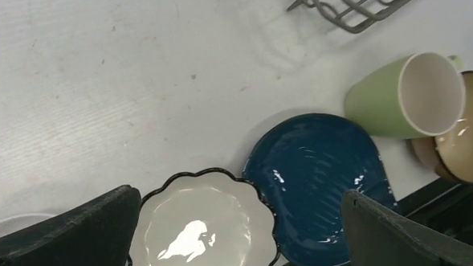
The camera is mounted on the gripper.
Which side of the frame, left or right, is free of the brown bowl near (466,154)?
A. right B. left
B
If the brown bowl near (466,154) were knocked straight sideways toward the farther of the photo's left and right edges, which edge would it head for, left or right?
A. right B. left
B
